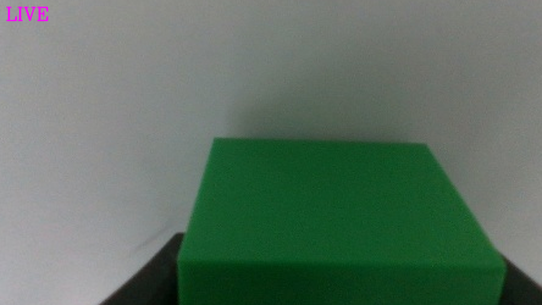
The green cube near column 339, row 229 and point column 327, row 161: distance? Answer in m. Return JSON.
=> {"estimate_m": 0.03}
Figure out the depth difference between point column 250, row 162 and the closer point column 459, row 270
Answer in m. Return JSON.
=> {"estimate_m": 0.03}
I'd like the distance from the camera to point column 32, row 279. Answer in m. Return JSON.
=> {"estimate_m": 0.15}
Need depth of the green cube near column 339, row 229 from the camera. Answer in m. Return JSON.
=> {"estimate_m": 0.09}
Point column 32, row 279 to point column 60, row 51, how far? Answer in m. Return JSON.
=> {"estimate_m": 0.06}
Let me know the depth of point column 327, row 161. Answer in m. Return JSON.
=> {"estimate_m": 0.12}
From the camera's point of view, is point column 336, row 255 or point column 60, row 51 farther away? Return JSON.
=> {"estimate": "point column 60, row 51"}
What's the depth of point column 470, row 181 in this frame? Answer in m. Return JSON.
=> {"estimate_m": 0.14}
